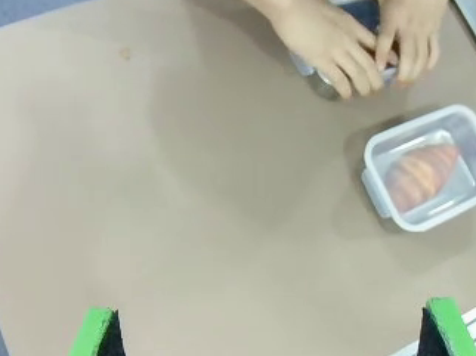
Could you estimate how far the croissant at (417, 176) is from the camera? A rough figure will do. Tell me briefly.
I'd estimate 676 mm.
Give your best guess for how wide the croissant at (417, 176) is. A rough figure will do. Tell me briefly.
That'd be about 65 mm.
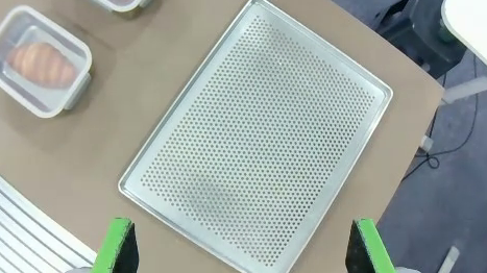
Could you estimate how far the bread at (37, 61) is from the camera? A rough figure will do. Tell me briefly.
I'd estimate 547 mm.
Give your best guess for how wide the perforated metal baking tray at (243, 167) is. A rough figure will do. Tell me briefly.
That'd be about 307 mm.
